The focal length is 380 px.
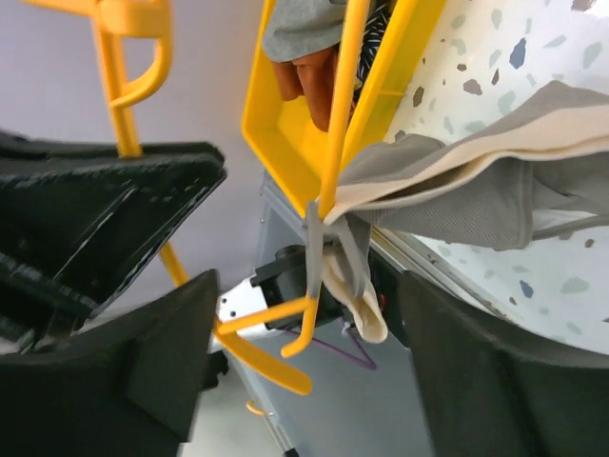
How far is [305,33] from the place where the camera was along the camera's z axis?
0.379 m

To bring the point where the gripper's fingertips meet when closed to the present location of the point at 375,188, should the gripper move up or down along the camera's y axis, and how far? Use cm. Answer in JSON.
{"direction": "up", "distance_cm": 3.7}

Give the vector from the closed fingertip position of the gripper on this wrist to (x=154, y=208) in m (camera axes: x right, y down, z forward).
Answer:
(-0.064, -0.028, 0.006)

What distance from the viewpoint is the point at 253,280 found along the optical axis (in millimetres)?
394

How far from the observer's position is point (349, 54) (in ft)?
0.411

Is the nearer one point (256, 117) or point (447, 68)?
point (447, 68)

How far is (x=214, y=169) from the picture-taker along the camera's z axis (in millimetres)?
158

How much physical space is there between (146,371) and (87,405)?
0.022 metres

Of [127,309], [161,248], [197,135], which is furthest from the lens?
[127,309]

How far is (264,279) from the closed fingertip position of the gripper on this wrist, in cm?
24.5

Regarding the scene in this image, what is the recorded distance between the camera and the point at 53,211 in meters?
0.140

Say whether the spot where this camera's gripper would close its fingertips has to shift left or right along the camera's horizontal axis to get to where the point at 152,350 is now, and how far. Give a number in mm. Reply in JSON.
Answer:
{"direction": "left", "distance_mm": 36}

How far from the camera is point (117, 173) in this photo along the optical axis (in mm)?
143

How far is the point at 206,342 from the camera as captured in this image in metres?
0.131

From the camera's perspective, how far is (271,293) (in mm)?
390

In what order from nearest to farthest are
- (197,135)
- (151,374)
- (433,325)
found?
1. (151,374)
2. (433,325)
3. (197,135)

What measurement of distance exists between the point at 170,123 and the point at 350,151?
0.952 ft

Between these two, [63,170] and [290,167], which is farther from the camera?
[290,167]

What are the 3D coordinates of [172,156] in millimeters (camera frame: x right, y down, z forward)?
(-57, -32, 152)

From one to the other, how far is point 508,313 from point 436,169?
23.3 centimetres

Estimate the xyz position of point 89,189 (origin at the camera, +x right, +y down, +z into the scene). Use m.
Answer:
(-0.085, -0.017, 0.141)

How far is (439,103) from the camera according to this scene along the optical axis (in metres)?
0.364

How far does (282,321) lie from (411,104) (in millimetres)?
260

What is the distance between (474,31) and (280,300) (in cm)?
30.8

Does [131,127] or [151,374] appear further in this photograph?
[131,127]

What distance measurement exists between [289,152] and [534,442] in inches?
21.20

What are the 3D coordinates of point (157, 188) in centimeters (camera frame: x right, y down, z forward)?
(-6.3, -1.9, 15.2)
